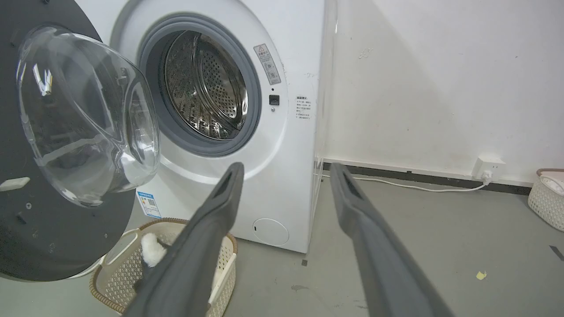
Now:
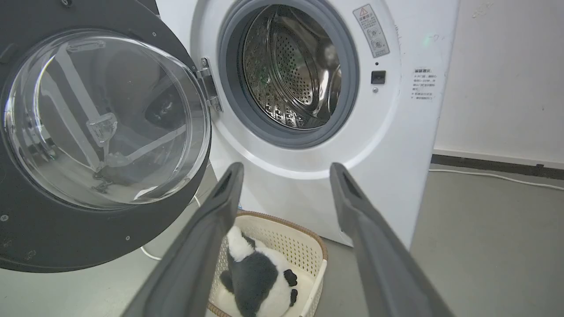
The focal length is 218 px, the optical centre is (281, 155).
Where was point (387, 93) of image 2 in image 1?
[281, 112]
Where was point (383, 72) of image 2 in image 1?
[277, 96]
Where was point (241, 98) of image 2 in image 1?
[161, 107]
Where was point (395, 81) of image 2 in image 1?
[285, 103]
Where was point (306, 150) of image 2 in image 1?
[221, 158]
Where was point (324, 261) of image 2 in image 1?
[233, 255]
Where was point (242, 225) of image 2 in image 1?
[159, 232]
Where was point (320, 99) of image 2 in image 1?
[244, 114]
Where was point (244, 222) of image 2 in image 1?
[161, 228]
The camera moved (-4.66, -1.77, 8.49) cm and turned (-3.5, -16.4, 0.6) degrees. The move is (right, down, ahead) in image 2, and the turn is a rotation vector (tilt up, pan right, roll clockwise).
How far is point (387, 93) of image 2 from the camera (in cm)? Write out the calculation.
Same point in image 1: (281, 112)
Lens distortion: small
With the camera's turn undone = (281, 112) rotated by (3.5, 16.4, -0.6) degrees = (345, 95)
Disparity in x = 345 - 387 = -42 px
Pixels from centre = 345 - 281 = 64 px
Depth = (focal length * move right - pixels from centre * move ahead) / disparity = (218 * (-4.66) - 64 * 8.49) / (-42) = (-1015.88 - 543.36) / (-42) = -1559.24 / (-42) = 37.1 cm
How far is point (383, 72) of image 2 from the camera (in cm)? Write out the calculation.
Same point in image 1: (277, 96)
Lens distortion: small
With the camera's turn undone = (277, 96) rotated by (3.5, 16.4, -0.6) degrees = (341, 79)
Disparity in x = 341 - 383 = -42 px
Pixels from centre = 341 - 281 = 60 px
Depth = (focal length * move right - pixels from centre * move ahead) / disparity = (218 * (-4.66) - 60 * 8.49) / (-42) = (-1015.88 - 509.4) / (-42) = -1525.28 / (-42) = 36.3 cm
